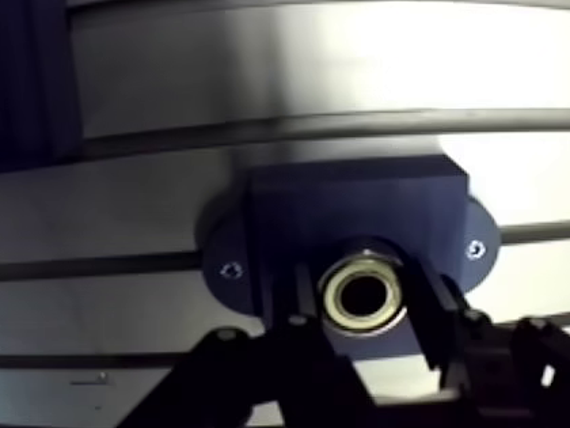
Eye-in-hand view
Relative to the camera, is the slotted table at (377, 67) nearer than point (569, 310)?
yes
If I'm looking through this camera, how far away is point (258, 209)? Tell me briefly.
Relative to the camera, point (258, 209) sits at a depth of 17.4 centimeters.
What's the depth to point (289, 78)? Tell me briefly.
Looking through the camera, point (289, 78) is about 17.9 centimeters away.
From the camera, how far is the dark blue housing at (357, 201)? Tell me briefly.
The range from the camera to the dark blue housing at (357, 201) is 17.4 centimeters.
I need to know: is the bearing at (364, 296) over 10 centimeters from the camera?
yes
